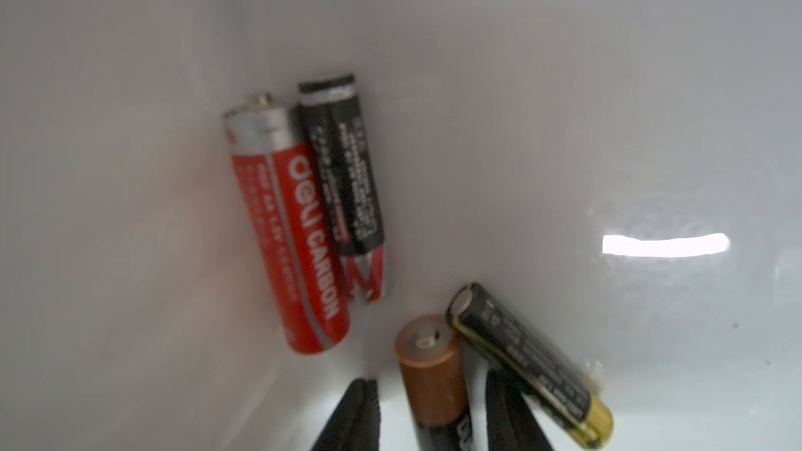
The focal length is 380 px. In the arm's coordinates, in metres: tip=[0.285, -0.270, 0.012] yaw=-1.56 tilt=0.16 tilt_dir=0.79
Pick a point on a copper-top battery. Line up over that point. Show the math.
Copper-top battery: pixel (432, 374)
Going straight down, the gripper lands at: (434, 398)
Gap right in the image ≈ 0.001 m
Gap up in the image ≈ 0.018 m
Image right, in the arm's axes = (cos(yaw), sin(yaw)) = (cos(-1.56), sin(-1.56)) = (0.011, -1.000)
Image up, in the arm's axes = (-sin(yaw), cos(yaw)) = (1.000, 0.011)
Move = gap right × image right + gap up × image up = 0.001 × (0.011, -1.000) + 0.018 × (1.000, 0.011) = (0.018, -0.001) m
New position = tip + move = (0.285, -0.270) + (0.018, -0.001) = (0.303, -0.271) m
Distance to move = √(0.018² + (-0.001)²) = 0.018 m
Lined up already (within 0.02 m)? 0.018 < 0.02, so yes
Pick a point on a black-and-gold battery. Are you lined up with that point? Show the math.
Black-and-gold battery: pixel (533, 369)
Going straight down, the gripper lands at: (434, 398)
Gap right in the image ≈ 0.021 m
Gap up in the image ≈ 0.018 m
Image right, in the arm's axes = (cos(yaw), sin(yaw)) = (cos(-1.56), sin(-1.56)) = (0.011, -1.000)
Image up, in the arm's axes = (-sin(yaw), cos(yaw)) = (1.000, 0.011)
Move = gap right × image right + gap up × image up = 0.021 × (0.011, -1.000) + 0.018 × (1.000, 0.011) = (0.018, -0.021) m
New position = tip + move = (0.285, -0.270) + (0.018, -0.021) = (0.303, -0.291) m
Distance to move = √(0.018² + (-0.021)²) = 0.028 m
Lined up (within 0.02 m)? 0.028 ≥ 0.02, so no
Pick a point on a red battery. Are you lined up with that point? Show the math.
Red battery: pixel (287, 226)
Going straight down, the gripper lands at: (434, 398)
Gap right in the image ≈ -0.026 m
Gap up in the image ≈ 0.047 m
Image right, in the arm's axes = (cos(yaw), sin(yaw)) = (cos(-1.56), sin(-1.56)) = (0.011, -1.000)
Image up, in the arm's axes = (-sin(yaw), cos(yaw)) = (1.000, 0.011)
Move = gap right × image right + gap up × image up = -0.026 × (0.011, -1.000) + 0.047 × (1.000, 0.011) = (0.047, 0.027) m
New position = tip + move = (0.285, -0.270) + (0.047, 0.027) = (0.332, -0.243) m
Distance to move = √(0.047² + 0.027²) = 0.054 m
Lined up (within 0.02 m)? 0.054 ≥ 0.02, so no
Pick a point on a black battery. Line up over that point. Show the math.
Black battery: pixel (347, 179)
Going straight down, the gripper lands at: (434, 398)
Gap right in the image ≈ -0.015 m
Gap up in the image ≈ 0.056 m
Image right, in the arm's axes = (cos(yaw), sin(yaw)) = (cos(-1.56), sin(-1.56)) = (0.011, -1.000)
Image up, in the arm's axes = (-sin(yaw), cos(yaw)) = (1.000, 0.011)
Move = gap right × image right + gap up × image up = -0.015 × (0.011, -1.000) + 0.056 × (1.000, 0.011) = (0.056, 0.016) m
New position = tip + move = (0.285, -0.270) + (0.056, 0.016) = (0.341, -0.254) m
Distance to move = √(0.056² + 0.016²) = 0.058 m
Lined up already (within 0.02 m)? 0.058 ≥ 0.02, so no
